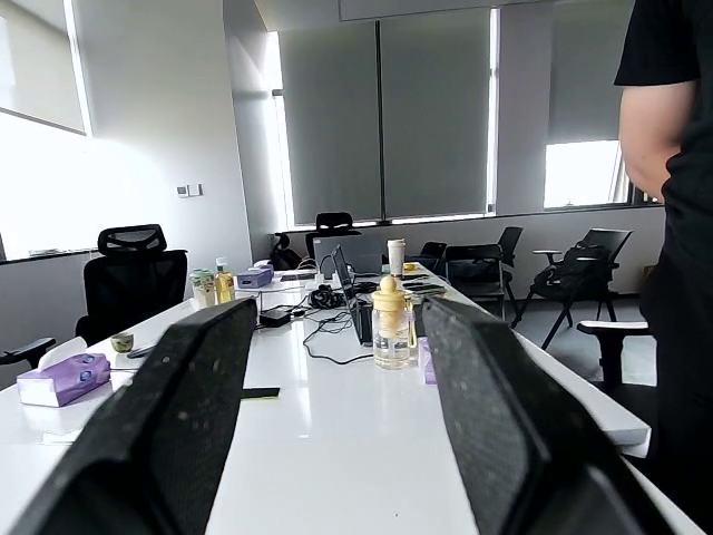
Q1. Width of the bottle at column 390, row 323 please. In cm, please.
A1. Around 7.3 cm, I'd say.

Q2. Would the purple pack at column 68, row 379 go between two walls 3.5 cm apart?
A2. no

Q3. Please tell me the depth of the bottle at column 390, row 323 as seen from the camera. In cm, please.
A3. 67.3 cm from the camera.

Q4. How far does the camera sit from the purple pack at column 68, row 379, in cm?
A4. Roughly 63.8 cm from the viewpoint.

